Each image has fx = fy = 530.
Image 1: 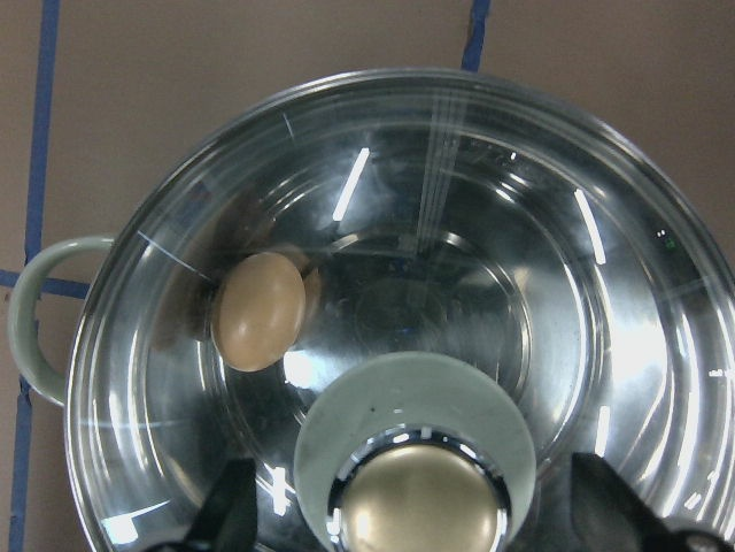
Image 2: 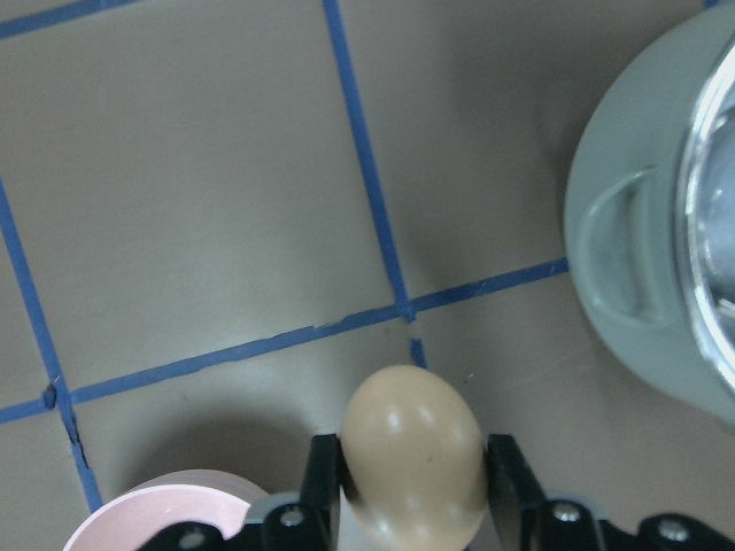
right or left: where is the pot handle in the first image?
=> left
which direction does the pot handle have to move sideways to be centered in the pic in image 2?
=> left
